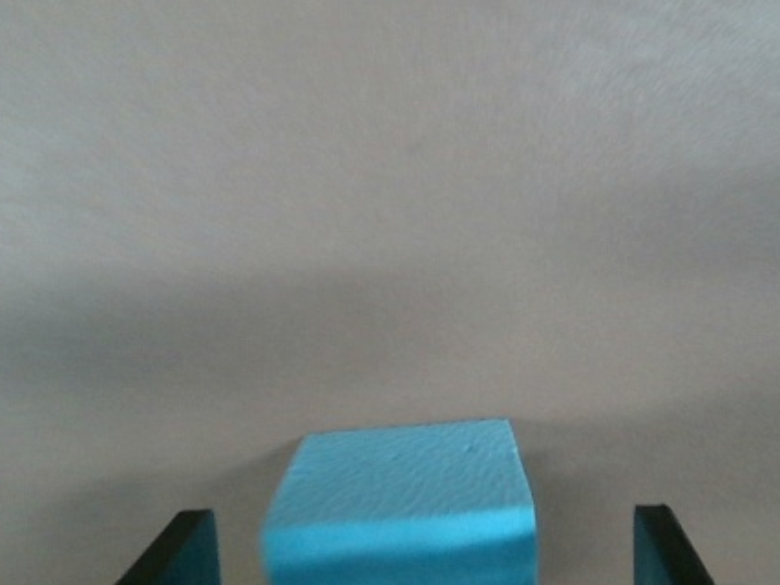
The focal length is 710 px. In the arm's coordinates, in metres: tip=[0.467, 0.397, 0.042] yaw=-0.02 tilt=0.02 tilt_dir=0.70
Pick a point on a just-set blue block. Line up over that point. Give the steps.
Just-set blue block: pixel (402, 558)
Spot straight below the gripper: (429, 516)
Offset right in the picture ~ -0.005 m
Offset up in the picture ~ -0.003 m
Picture right, in the arm's axes = (cos(yaw), sin(yaw)) = (cos(-0.02), sin(-0.02)) = (1.000, -0.020)
Picture up, in the arm's axes = (-sin(yaw), cos(yaw)) = (0.020, 1.000)
Move = offset right * picture right + offset up * picture up = -0.005 * (1.000, -0.020) + (-0.003) * (0.020, 1.000) = (-0.005, -0.003) m
New position = tip + move = (0.467, 0.397) + (-0.005, -0.003) = (0.462, 0.394) m
Distance to move = sqrt((-0.005)**2 + (-0.003)**2) = 0.006 m
Lined up to begin with (within 0.02 m)? 0.006 < 0.02, so yes
